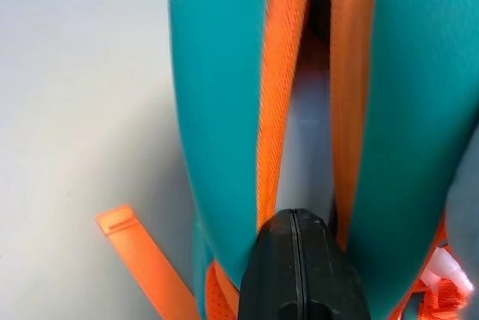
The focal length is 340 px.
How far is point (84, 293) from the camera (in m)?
0.217
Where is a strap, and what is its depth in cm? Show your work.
Pixel: (162, 285)
Edges: (141, 287), (171, 266)
Size in pixels = sqrt((171 - 141)^2 + (287 - 266)^2) = 37 px
Actual size: about 2.4 cm
Distance = focal length * actual size / size in pixels = 340 * 2.4 / 37 = 22.1 cm
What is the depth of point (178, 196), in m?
0.284
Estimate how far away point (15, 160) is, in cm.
25.9
